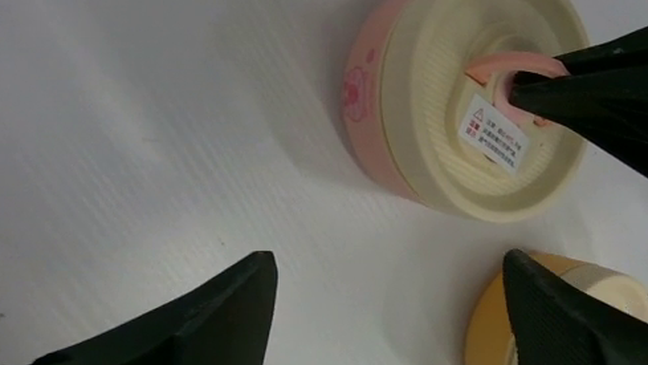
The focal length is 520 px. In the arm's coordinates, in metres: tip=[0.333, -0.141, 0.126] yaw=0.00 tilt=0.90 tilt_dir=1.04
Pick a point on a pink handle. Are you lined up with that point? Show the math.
Pink handle: pixel (485, 67)
Spot straight below the gripper: (261, 212)
Gap right in the picture ~ 0.075 m
Gap up in the picture ~ 0.064 m
Picture right, in the arm's axes = (cos(yaw), sin(yaw)) = (cos(0.00), sin(0.00)) = (1.000, 0.000)
Picture up, in the arm's axes = (-sin(yaw), cos(yaw)) = (0.000, 1.000)
Move = gap right * picture right + gap up * picture up = 0.075 * (1.000, 0.000) + 0.064 * (0.000, 1.000) = (0.075, 0.064) m
Target = tip + move = (0.333, -0.141) + (0.075, 0.064) = (0.408, -0.077) m
Length of the move = sqrt(0.075**2 + 0.064**2) = 0.099 m
Lined up (within 0.02 m)? 0.099 >= 0.02, so no
